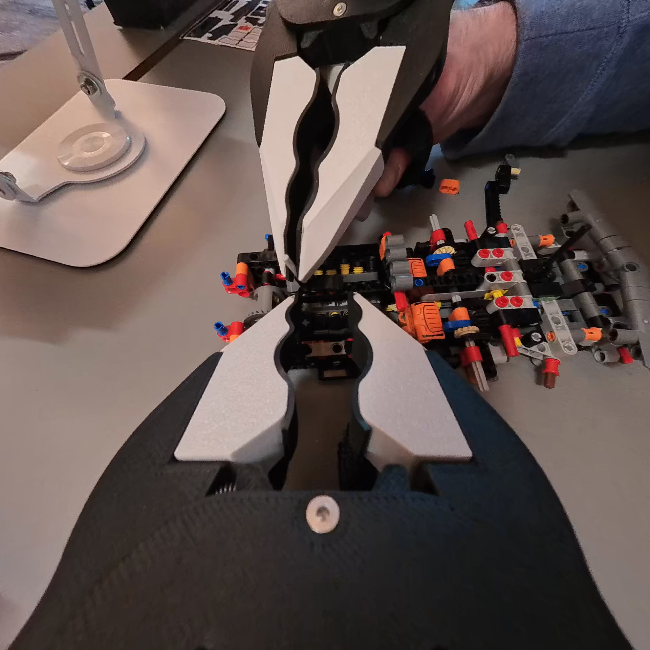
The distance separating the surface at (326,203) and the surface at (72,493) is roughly 20 centimetres.
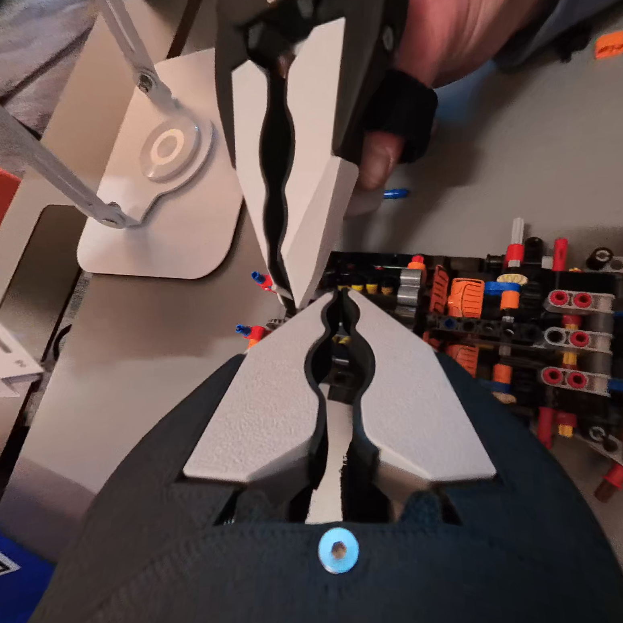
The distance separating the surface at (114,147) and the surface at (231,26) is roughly 25 centimetres.
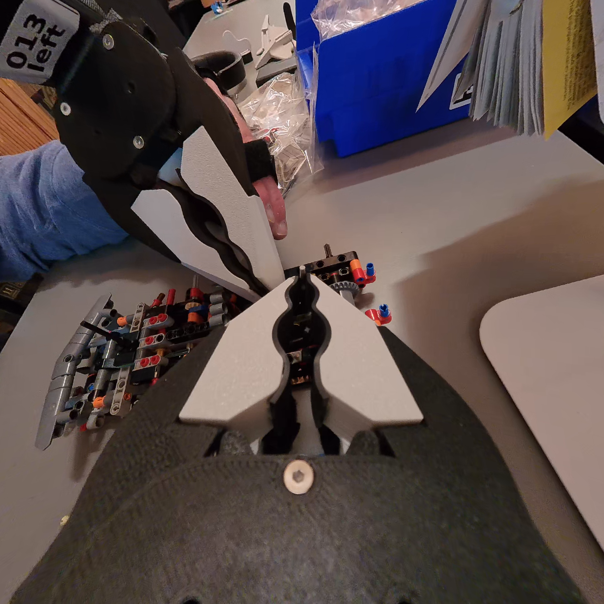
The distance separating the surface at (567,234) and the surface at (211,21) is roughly 146 centimetres.
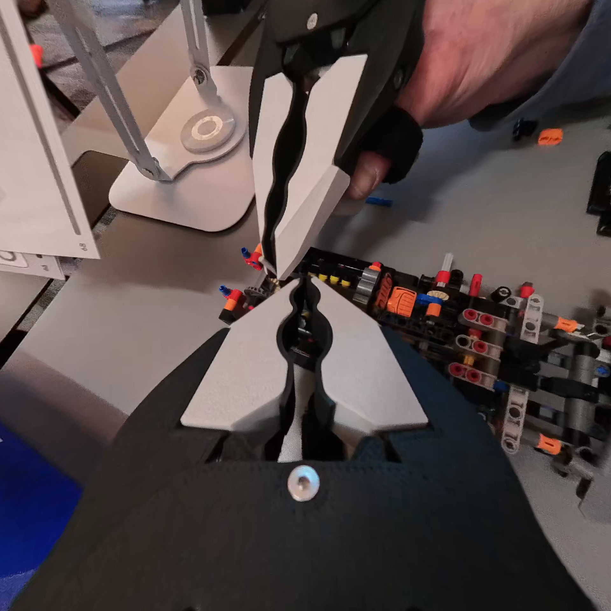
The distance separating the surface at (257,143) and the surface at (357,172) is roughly 6 centimetres.
